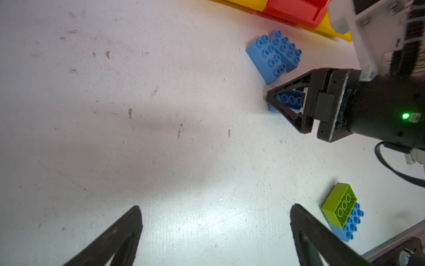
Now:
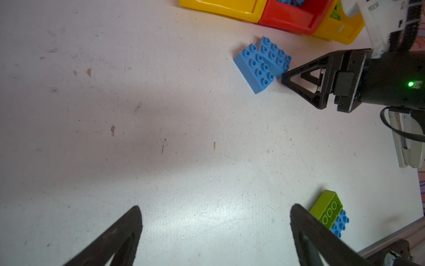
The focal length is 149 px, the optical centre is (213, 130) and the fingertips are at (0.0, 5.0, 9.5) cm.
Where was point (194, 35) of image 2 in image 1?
[208, 24]
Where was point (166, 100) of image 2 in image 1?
[182, 86]
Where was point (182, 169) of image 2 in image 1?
[198, 155]
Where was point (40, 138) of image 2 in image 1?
[58, 117]
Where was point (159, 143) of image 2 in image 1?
[176, 128]
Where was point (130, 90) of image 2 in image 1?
[147, 74]
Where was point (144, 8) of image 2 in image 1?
out of view
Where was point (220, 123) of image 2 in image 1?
[234, 112]
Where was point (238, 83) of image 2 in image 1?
[251, 73]
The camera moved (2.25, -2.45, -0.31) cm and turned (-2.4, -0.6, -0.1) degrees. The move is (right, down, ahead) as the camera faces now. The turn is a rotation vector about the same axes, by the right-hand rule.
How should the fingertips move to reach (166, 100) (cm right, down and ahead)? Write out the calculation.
Match in image 1: (182, 86)
Lens distortion: small
Corrected for the turn = (182, 86) rotated by (2.4, 0.6, 0.1) degrees = (183, 79)
Disparity in y = 79 - 100 = -21 px
Pixels from centre = 79 - 130 = -51 px
Depth = (focal length * move down - pixels from centre * move ahead) / disparity = (149 * (-2.45) - (-51) * (-0.31)) / (-21) = (-365.05 - 15.81) / (-21) = -380.86 / (-21) = 18.1 cm
Right of the camera ≈ -5.7 cm
Down from the camera ≈ -3.4 cm
From the fingertips = (right, down, depth) - fingertips = (-5.7, -3.4, 18.1) - (0.0, 5.0, 9.5) = (-5.7, -8.4, 8.6) cm
Between the fingers? no
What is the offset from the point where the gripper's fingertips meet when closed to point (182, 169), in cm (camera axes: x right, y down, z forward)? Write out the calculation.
Match in image 1: (198, 155)
Lens distortion: small
Corrected for the turn = (198, 155) rotated by (2.4, 0.6, 0.1) degrees = (200, 149)
Disparity in y = 149 - 169 = -20 px
Pixels from centre = 149 - 130 = 19 px
Depth = (focal length * move down - pixels from centre * move ahead) / disparity = (149 * (-2.45) - 19 * (-0.31)) / (-20) = (-365.05 - (-5.89)) / (-20) = -359.16 / (-20) = 18.0 cm
Right of the camera ≈ -3.7 cm
Down from the camera ≈ 4.3 cm
From the fingertips = (right, down, depth) - fingertips = (-3.7, 4.3, 18.0) - (0.0, 5.0, 9.5) = (-3.7, -0.7, 8.5) cm
Between the fingers? no
